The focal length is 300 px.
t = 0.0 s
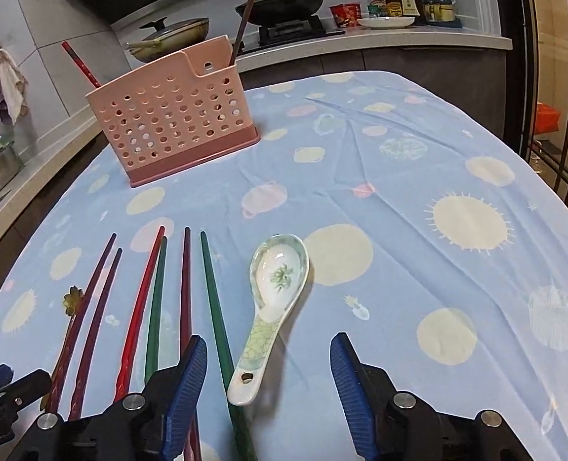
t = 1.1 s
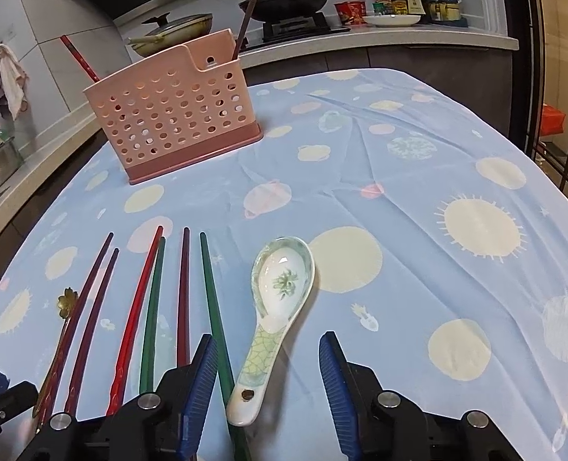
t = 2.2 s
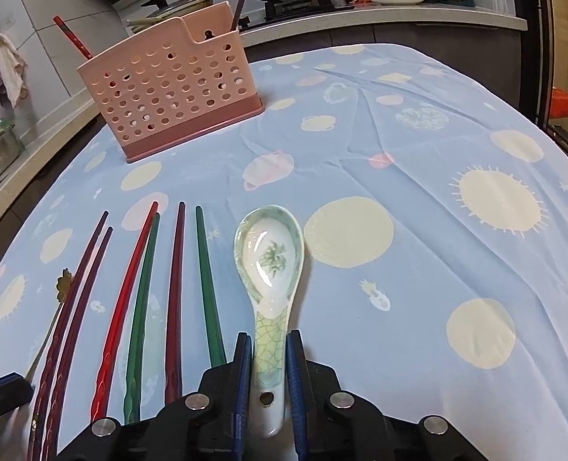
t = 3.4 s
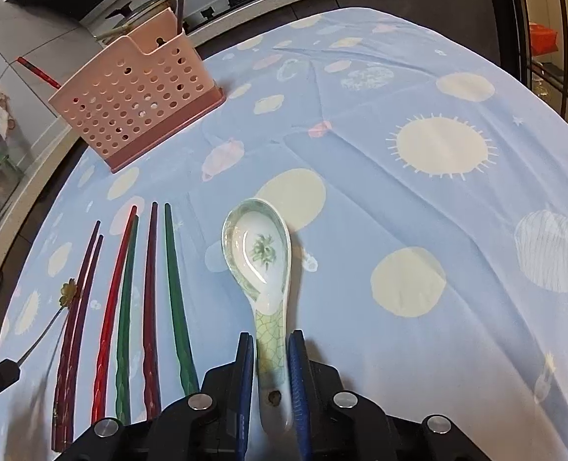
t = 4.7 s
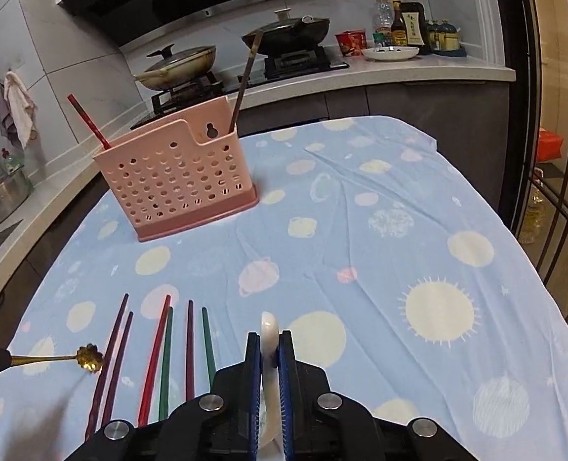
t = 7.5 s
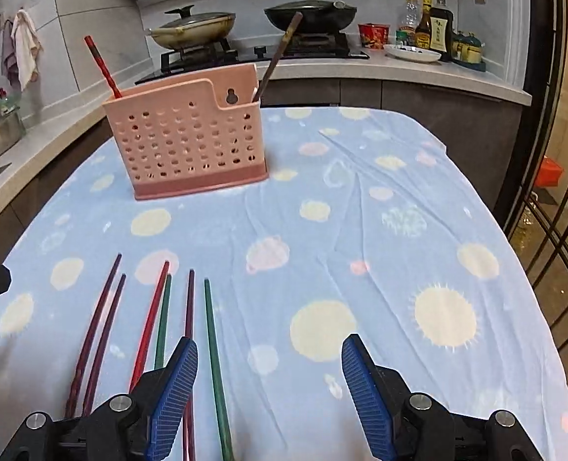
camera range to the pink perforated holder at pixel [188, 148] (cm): 34.5
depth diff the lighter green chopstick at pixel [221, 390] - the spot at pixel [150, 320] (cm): -4.5
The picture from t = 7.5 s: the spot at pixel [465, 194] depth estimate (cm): 35.3
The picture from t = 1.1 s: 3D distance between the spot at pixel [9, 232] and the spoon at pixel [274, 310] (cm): 61.9
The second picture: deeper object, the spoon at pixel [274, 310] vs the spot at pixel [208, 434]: spoon at pixel [274, 310]
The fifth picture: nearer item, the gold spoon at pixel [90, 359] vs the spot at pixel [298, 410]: spot at pixel [298, 410]
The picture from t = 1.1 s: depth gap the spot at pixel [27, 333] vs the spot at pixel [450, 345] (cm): 6.9
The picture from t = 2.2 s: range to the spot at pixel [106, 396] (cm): 12.5
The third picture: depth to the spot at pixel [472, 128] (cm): 22.6
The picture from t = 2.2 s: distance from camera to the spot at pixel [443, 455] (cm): 4.9
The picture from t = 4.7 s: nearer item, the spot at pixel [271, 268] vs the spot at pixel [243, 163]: spot at pixel [271, 268]
